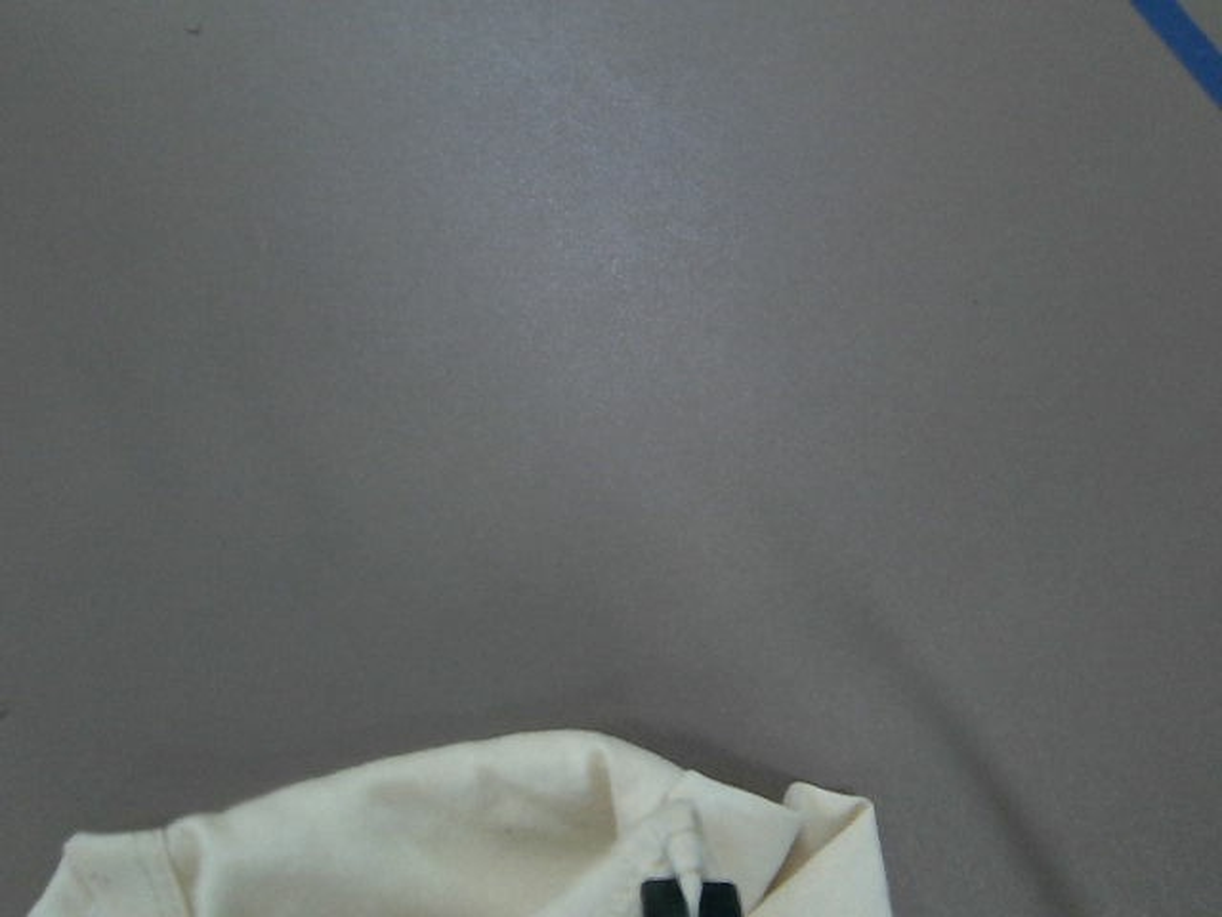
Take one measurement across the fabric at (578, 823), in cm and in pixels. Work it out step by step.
Physical size ≈ 14.7 cm
Edges: (172, 823), (873, 823)
Size in the image = 873 − 172 = 701 px
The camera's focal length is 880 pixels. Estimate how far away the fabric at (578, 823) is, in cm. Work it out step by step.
Depth = focal length × physical size / size in the image = 880 × 14.7 / 701 = 18.5 cm
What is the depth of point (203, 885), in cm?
18.1
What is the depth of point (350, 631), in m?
0.201
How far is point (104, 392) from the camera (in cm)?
21.6
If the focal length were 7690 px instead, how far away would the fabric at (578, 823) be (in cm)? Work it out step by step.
Depth = focal length × physical size / size in the image = 7690 × 14.7 / 701 = 161.3 cm
